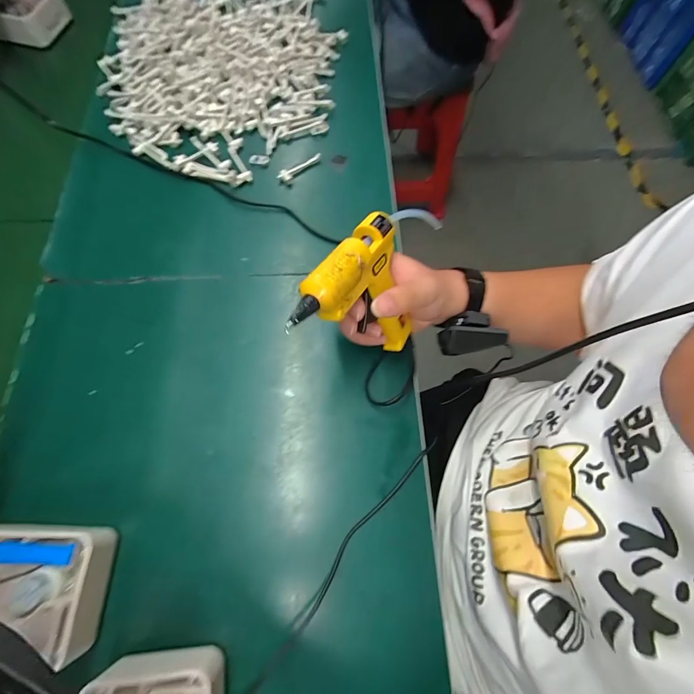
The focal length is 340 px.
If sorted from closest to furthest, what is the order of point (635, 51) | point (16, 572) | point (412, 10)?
point (16, 572) < point (412, 10) < point (635, 51)

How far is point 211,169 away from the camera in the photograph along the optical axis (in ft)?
1.539

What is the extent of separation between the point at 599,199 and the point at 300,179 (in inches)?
67.00

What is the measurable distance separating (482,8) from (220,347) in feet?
3.128

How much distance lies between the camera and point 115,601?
0.290m

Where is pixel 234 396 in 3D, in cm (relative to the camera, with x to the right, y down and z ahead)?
(-12.3, 5.5, 36.6)

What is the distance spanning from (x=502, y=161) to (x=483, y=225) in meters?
0.265

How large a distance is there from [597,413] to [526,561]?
0.486 feet

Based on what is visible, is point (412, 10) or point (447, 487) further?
point (412, 10)

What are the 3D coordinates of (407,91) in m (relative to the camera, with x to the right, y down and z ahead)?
(0.155, -0.665, 0.914)

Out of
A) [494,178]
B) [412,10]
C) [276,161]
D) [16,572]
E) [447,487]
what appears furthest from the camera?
[494,178]

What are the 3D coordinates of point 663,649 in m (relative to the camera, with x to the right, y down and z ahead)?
(0.153, 0.146, 0.165)

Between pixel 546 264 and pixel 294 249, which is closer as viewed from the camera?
pixel 294 249

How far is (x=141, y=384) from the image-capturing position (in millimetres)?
369

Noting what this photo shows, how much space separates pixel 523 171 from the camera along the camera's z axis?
151.3 cm

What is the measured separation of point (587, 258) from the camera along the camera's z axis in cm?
175.6

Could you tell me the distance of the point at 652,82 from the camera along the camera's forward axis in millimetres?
1610

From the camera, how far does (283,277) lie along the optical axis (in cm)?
42.2

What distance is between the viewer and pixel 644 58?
1.655 meters

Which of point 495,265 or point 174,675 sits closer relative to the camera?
point 174,675

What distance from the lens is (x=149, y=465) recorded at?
1.114 ft

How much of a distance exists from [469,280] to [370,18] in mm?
584

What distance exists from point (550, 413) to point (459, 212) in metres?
1.443
